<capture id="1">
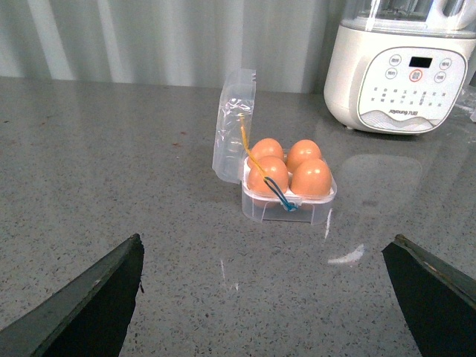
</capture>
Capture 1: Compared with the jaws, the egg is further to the right in the image.
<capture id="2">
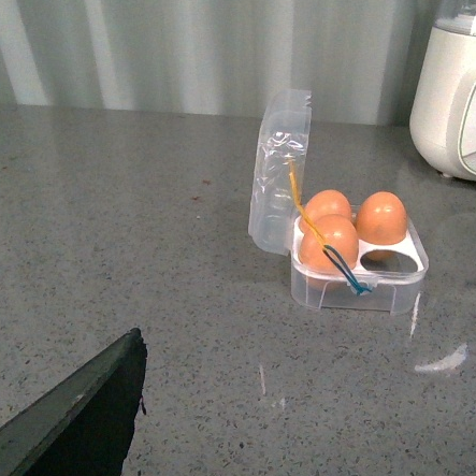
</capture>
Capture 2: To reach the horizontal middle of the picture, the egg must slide left.
